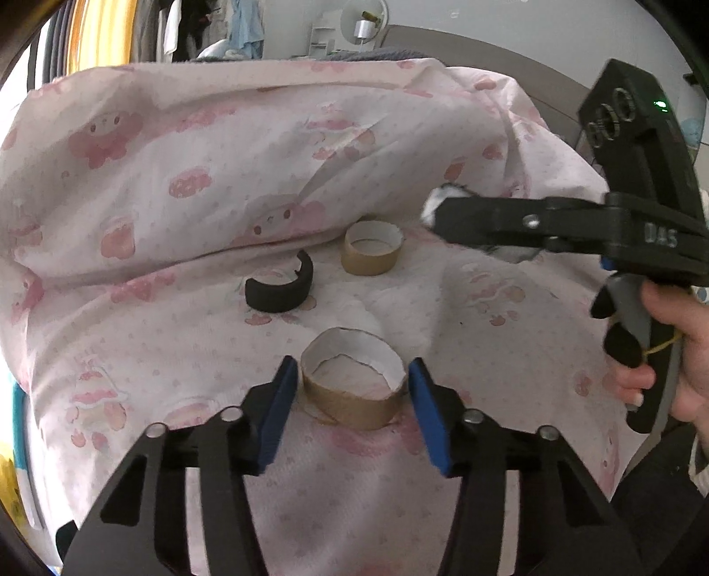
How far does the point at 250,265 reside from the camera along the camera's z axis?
0.17 metres

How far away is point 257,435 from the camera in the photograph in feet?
0.23

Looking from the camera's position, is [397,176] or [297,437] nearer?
[297,437]

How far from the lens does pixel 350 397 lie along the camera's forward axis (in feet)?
0.34

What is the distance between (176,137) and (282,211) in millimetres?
105

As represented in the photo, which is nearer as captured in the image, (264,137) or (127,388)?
(127,388)

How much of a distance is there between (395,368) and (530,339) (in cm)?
11.7

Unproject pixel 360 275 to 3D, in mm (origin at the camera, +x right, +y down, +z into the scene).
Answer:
(6, -13, 197)

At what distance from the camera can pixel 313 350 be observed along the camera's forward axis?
0.422 feet

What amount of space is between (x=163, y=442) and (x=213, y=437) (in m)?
0.02

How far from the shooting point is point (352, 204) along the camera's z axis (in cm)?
18.9

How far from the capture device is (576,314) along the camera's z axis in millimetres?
193

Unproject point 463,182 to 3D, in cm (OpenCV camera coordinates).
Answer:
(10.9, -10.9, 23.6)

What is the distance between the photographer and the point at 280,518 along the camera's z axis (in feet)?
0.24

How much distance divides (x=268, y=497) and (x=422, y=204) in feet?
0.78

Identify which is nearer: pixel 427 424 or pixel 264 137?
pixel 427 424

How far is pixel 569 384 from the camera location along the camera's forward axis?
0.455 feet
